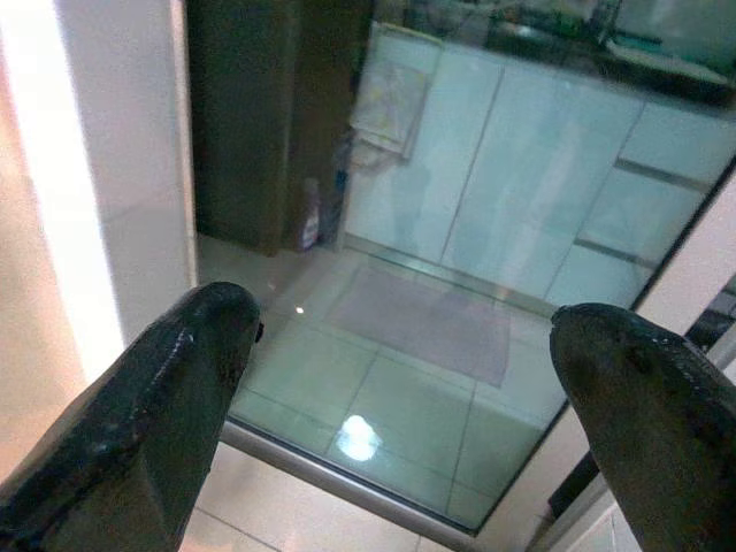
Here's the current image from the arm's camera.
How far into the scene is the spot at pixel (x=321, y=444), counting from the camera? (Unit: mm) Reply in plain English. The spot at pixel (x=321, y=444) appears at a camera distance of 861 mm.
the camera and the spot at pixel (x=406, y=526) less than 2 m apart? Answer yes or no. yes
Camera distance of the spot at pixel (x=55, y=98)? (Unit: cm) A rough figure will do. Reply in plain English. The camera is separated from the spot at pixel (x=55, y=98) by 40 cm.
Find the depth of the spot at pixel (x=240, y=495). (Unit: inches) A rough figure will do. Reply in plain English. The spot at pixel (x=240, y=495) lies at roughly 34 in from the camera.
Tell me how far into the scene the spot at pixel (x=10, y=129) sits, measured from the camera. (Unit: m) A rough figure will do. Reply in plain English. Along the camera's viewing axis, the spot at pixel (x=10, y=129) is 0.42 m out.
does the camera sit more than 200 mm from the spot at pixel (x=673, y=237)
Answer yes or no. yes
